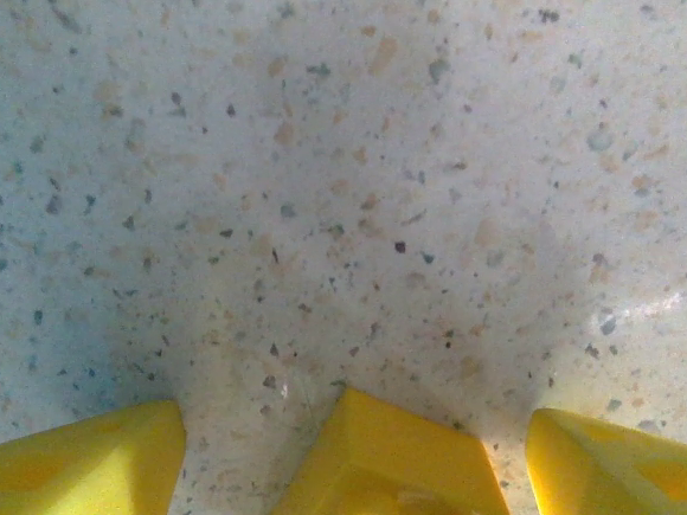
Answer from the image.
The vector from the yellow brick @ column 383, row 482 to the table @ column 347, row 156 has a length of 2.0 inches.
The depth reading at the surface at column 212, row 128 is 2.9 inches.
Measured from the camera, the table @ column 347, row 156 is 2.9 inches away.
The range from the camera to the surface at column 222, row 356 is 3.4 inches.
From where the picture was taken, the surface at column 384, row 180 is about 3.0 inches away.
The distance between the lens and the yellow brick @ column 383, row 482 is 2.8 inches.
